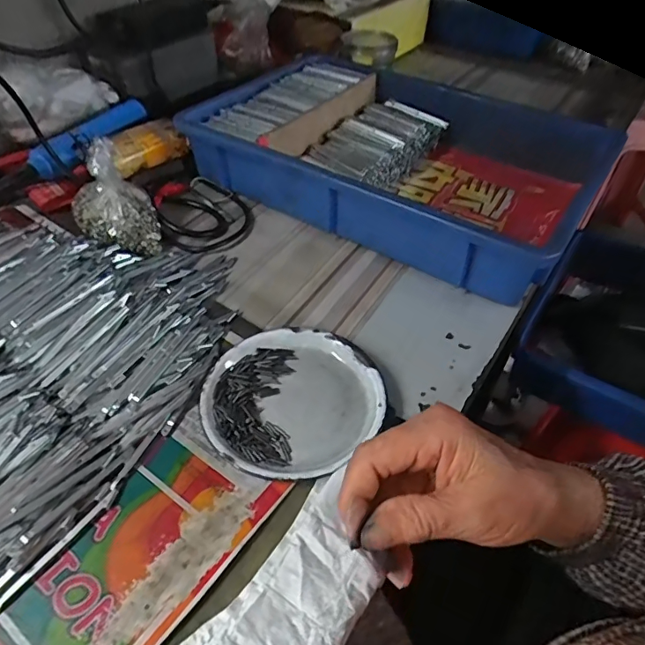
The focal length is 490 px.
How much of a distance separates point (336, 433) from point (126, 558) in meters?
0.155

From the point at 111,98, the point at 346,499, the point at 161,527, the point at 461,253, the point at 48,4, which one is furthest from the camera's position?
the point at 111,98

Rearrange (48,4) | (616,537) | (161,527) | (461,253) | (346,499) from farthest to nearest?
1. (48,4)
2. (461,253)
3. (161,527)
4. (616,537)
5. (346,499)

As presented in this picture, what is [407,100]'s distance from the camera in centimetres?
71.3

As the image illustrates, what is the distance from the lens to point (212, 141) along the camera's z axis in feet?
1.813

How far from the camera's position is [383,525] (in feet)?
0.751

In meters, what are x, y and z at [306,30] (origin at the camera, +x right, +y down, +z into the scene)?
(-0.025, -0.445, 0.752)

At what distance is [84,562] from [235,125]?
1.530 feet

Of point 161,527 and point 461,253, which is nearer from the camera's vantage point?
point 161,527

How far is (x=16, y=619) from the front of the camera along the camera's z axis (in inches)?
10.81

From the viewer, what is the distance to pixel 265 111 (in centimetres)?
59.9

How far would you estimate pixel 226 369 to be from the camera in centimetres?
39.0

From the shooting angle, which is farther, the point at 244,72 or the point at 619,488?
the point at 244,72

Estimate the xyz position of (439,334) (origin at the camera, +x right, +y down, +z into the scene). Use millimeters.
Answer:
(104, 11, 441)

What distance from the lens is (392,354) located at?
16.55 inches

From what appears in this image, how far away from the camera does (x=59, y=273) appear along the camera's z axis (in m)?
0.410

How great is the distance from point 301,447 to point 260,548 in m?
0.074

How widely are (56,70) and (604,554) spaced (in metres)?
0.717

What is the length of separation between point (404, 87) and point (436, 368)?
0.477 m

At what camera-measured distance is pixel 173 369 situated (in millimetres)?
385

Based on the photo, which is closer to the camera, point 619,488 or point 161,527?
point 619,488

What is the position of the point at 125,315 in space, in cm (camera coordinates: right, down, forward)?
(-15.8, -0.5, 39.5)

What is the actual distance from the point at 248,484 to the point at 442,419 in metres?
0.155
